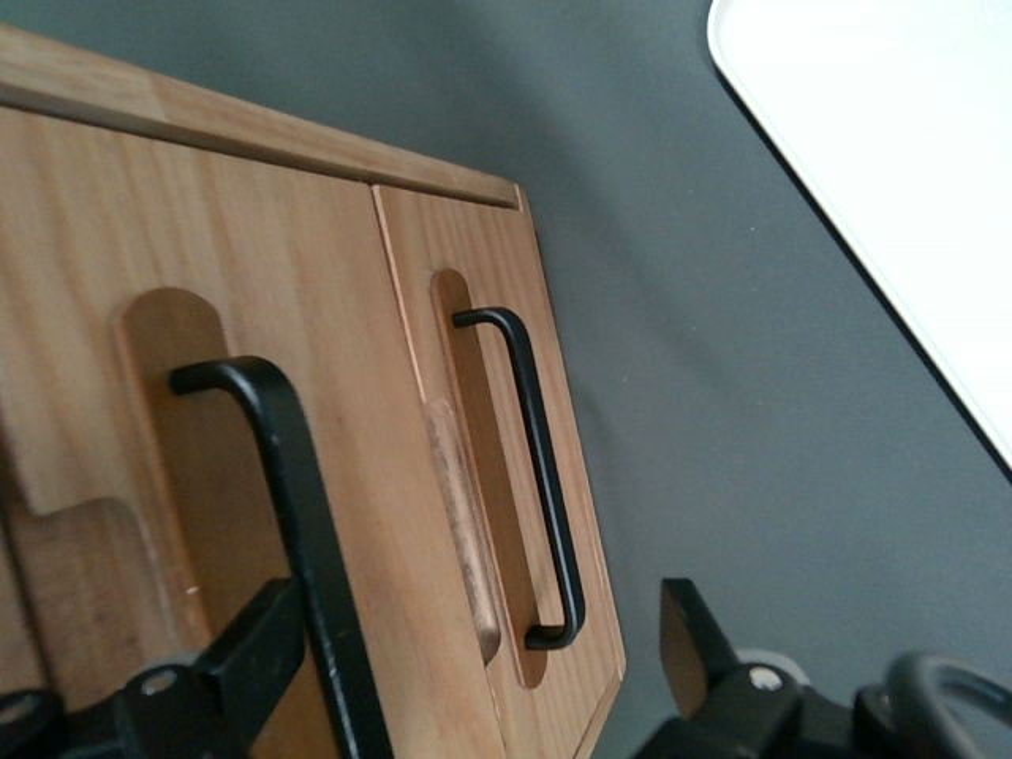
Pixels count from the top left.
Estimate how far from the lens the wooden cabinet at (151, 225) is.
0.159 m

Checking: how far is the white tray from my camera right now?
0.309 m

